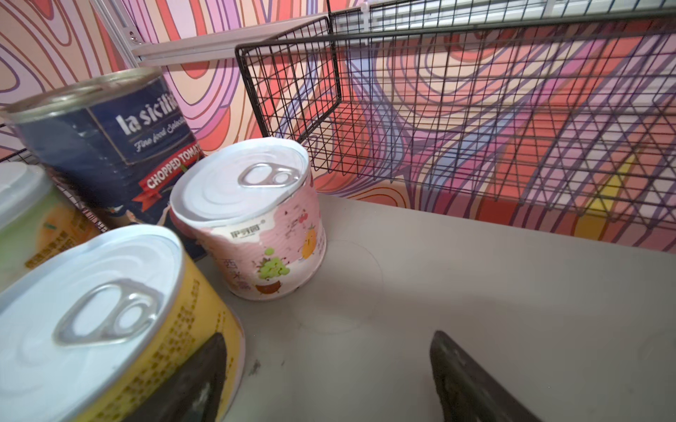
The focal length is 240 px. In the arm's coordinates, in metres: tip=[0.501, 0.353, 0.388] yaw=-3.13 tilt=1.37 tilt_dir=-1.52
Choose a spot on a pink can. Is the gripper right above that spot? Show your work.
Pink can: pixel (252, 219)
Where the gripper would land: (330, 370)
Gap right in the image ≈ -0.026 m
Gap up in the image ≈ 0.038 m
Image right, in the arm's axes = (cos(yaw), sin(yaw)) = (cos(-3.13), sin(-3.13)) = (-1.000, -0.012)
Image up, in the arm's axes = (-sin(yaw), cos(yaw)) = (0.012, -1.000)
Move = gap right × image right + gap up × image up = -0.026 × (-1.000, -0.012) + 0.038 × (0.012, -1.000) = (0.026, -0.038) m
Target = tip + move = (0.501, 0.353) + (0.026, -0.038) = (0.527, 0.315) m
Length of the move = √(0.026² + (-0.038)²) = 0.046 m
Lined up (within 0.02 m)? 0.046 ≥ 0.02, so no
